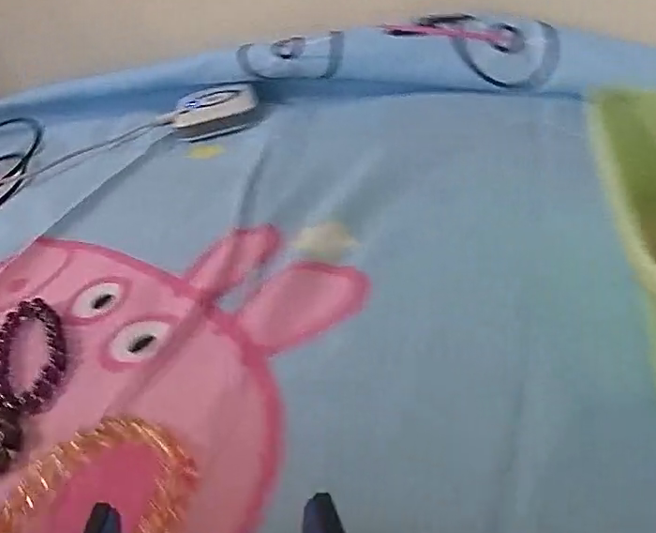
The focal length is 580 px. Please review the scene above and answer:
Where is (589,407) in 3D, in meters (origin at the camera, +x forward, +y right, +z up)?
(0.155, 0.079, -0.037)

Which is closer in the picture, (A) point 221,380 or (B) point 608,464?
(B) point 608,464

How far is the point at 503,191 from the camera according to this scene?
0.264 m

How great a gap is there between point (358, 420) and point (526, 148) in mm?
201

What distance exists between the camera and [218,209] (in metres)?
0.289

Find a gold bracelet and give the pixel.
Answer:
(29,496)

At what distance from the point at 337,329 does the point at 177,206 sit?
0.144 metres

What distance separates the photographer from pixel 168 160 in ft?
1.191

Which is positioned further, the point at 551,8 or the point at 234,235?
the point at 551,8

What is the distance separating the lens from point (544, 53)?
0.351 metres

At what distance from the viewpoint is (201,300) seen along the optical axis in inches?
8.91

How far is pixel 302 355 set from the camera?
0.626 ft

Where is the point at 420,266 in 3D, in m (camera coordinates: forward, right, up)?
(0.223, 0.036, 0.000)

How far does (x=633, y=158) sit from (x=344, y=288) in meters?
0.144

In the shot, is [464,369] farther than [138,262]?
No

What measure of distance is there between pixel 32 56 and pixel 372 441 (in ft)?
1.813

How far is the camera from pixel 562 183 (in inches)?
10.47

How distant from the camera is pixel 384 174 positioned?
11.50 inches
